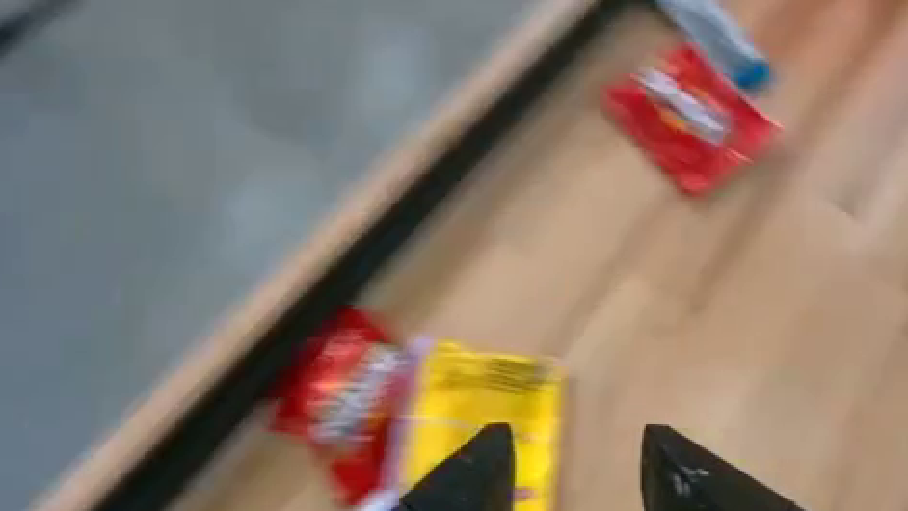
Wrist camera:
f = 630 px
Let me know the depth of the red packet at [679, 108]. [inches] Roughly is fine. About 14 inches.
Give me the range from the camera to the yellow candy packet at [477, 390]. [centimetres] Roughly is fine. That's 29 centimetres.
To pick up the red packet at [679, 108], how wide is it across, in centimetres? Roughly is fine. About 8 centimetres across.
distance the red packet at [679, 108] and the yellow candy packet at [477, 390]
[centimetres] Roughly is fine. Best guess: 20 centimetres.
